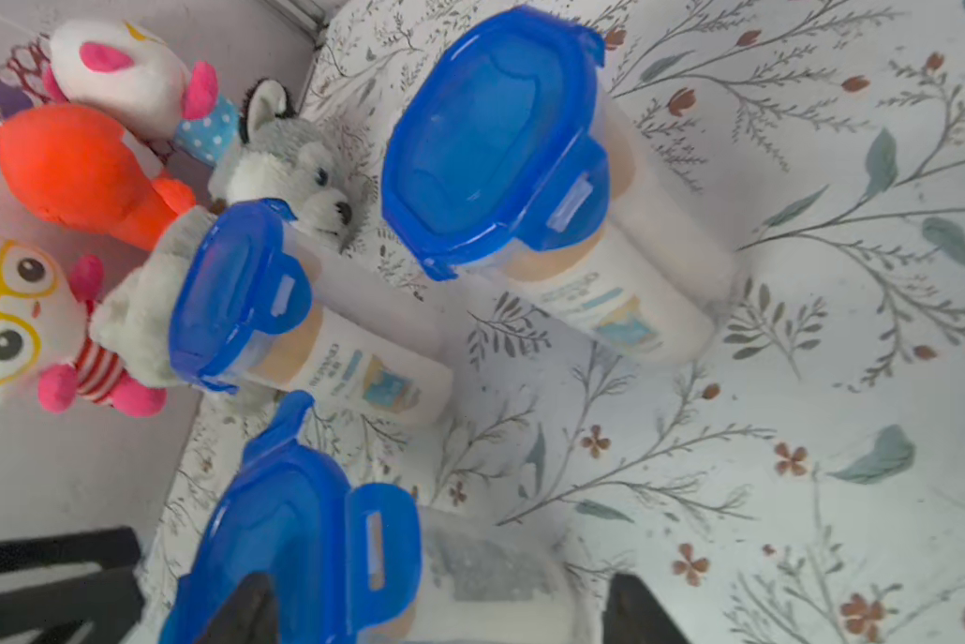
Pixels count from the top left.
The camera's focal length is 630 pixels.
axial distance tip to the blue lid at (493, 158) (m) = 0.123
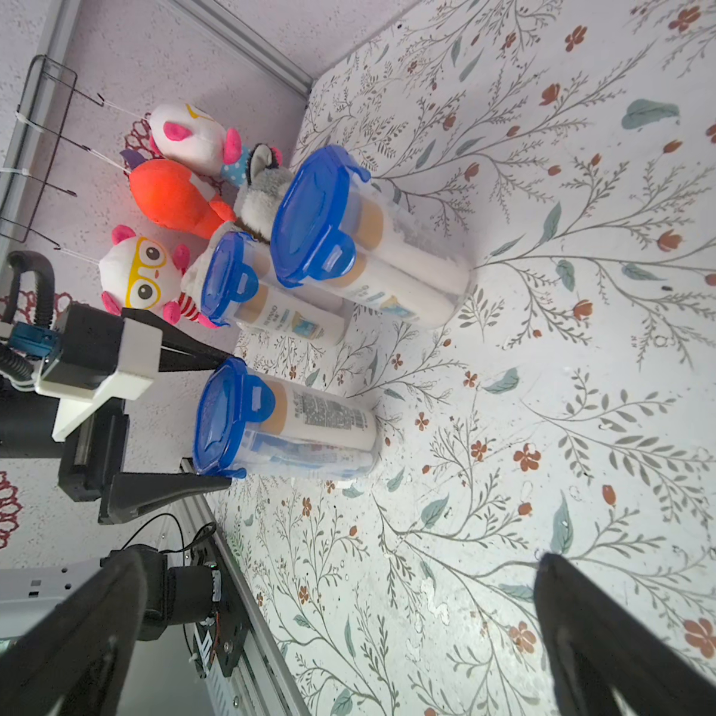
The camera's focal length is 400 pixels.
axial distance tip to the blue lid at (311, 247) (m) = 0.185
